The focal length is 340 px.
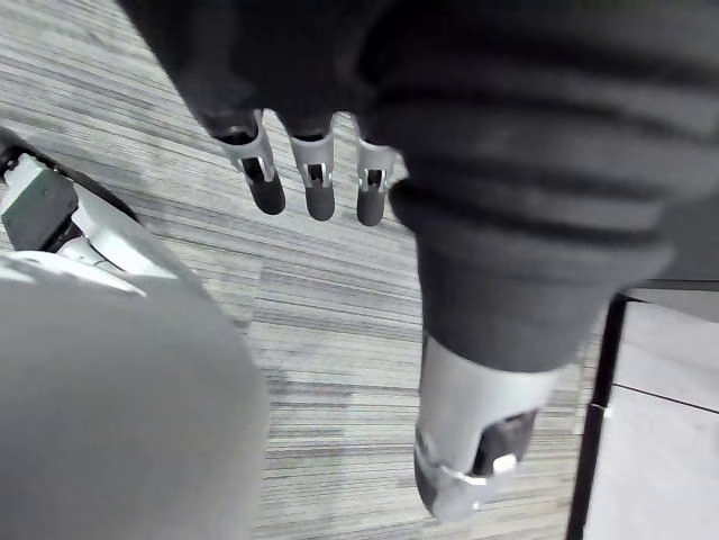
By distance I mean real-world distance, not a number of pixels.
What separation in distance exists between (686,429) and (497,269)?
1.128m

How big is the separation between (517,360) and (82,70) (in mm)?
651

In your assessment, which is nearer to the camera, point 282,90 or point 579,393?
point 282,90

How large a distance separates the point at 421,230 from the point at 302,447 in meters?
0.618

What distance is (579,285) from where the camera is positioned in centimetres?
7.6

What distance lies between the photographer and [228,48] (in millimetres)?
66

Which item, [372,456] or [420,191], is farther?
[372,456]

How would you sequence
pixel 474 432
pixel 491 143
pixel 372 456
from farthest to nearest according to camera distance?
pixel 372 456 > pixel 474 432 > pixel 491 143

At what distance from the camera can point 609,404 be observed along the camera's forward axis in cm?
100.2

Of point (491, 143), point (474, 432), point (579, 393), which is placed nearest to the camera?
point (491, 143)

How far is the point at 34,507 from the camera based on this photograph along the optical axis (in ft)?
0.444

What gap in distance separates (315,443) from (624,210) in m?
0.636

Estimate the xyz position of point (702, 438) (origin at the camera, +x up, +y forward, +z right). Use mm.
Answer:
(-369, 795, 794)

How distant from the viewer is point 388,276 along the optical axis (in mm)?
657

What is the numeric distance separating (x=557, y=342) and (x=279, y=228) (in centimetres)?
53.5

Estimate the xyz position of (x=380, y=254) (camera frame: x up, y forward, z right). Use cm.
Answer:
(5.1, 64.9, 2.5)

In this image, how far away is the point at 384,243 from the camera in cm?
65.3

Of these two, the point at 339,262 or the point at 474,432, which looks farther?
the point at 339,262

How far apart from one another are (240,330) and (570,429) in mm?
860

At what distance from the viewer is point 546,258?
0.071 metres

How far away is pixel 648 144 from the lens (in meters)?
0.058

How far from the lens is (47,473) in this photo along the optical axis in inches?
5.62

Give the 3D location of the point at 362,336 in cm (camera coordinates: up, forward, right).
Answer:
(-10.4, 63.8, -0.9)
